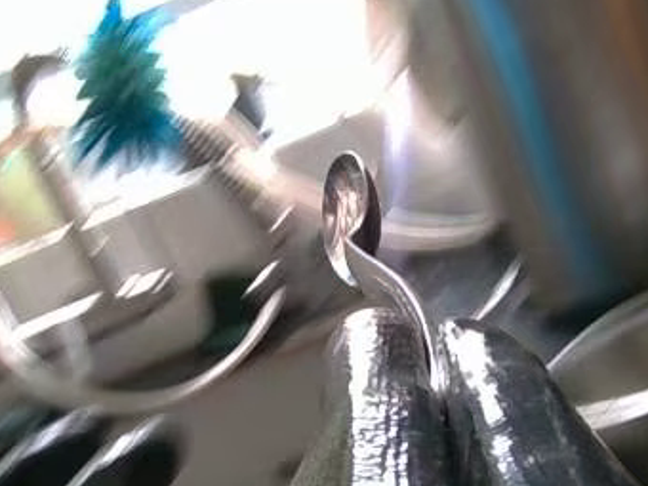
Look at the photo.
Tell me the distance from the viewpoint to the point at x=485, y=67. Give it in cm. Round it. 36
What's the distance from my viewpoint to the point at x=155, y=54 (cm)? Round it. 42
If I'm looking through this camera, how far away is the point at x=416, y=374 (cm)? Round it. 8
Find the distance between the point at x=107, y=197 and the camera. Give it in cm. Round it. 61
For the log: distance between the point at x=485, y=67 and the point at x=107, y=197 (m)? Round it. 0.35
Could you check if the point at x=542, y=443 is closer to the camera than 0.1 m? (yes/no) yes
